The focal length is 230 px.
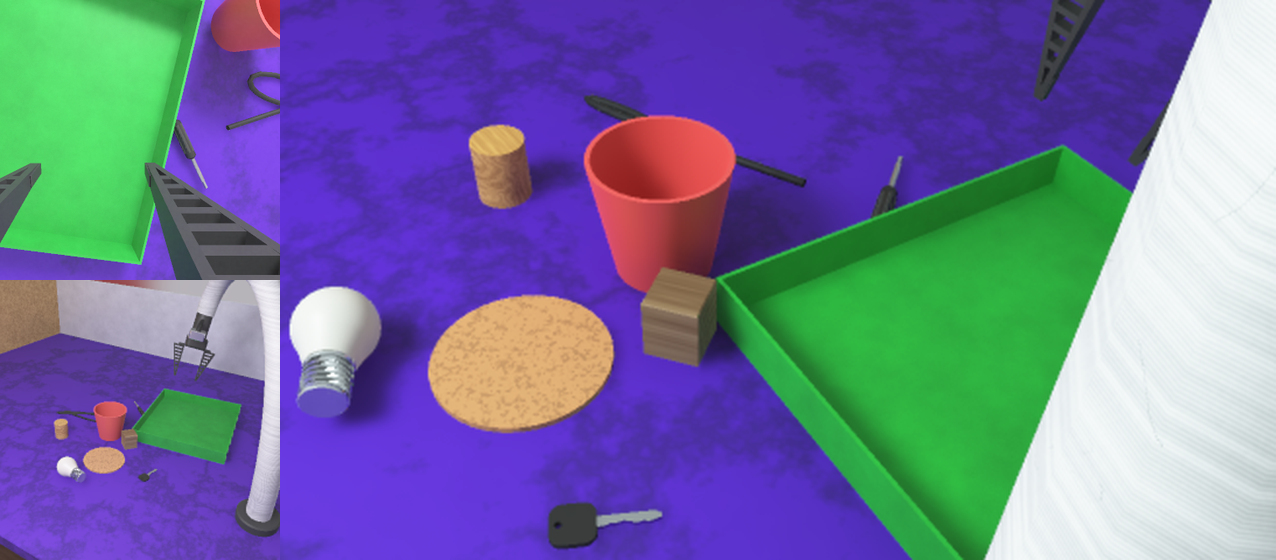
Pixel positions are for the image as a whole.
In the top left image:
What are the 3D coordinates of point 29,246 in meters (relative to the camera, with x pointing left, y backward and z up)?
(0.107, -0.222, -0.102)

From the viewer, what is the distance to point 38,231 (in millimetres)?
251

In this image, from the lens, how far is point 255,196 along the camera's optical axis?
1.106 ft

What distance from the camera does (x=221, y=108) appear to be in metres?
0.305

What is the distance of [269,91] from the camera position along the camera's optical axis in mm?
324

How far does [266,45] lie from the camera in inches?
9.58

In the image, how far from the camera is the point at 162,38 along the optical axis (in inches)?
10.47

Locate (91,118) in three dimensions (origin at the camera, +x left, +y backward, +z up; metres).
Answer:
(0.055, -0.253, 0.025)

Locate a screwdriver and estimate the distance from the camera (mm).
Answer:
[188,147], 283 mm

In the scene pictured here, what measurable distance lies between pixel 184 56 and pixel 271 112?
0.147 m

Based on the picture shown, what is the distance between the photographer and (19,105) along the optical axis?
8.94 inches

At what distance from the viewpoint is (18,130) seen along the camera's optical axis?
0.230m

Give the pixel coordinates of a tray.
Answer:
(33,87)
